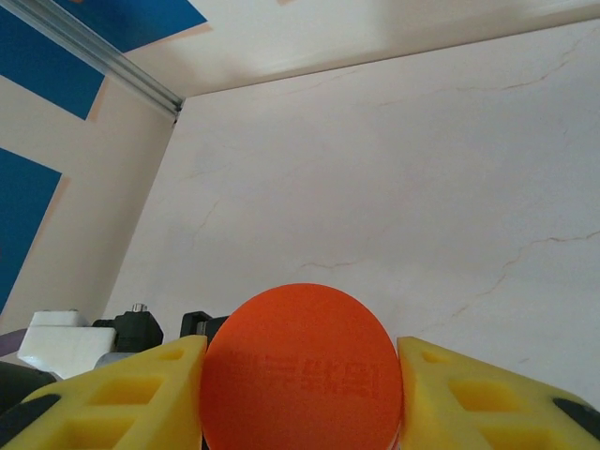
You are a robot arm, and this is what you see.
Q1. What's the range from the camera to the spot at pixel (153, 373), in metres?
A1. 0.071 m

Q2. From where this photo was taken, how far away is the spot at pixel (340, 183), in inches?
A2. 18.4 in

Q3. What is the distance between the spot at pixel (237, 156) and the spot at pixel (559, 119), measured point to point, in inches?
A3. 17.0 in

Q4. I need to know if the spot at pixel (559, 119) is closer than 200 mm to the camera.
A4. no

